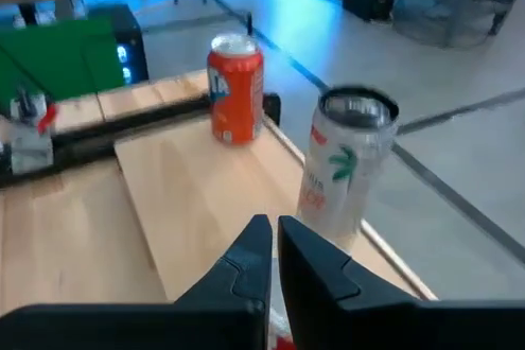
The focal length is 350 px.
[INFO] the red can near (234,56) breadth: 0.06 m
[INFO] physical length of the red can near (234,56): 0.13 m
[INFO] closest between the silver can near (354,112) and the red can near (234,56): the silver can
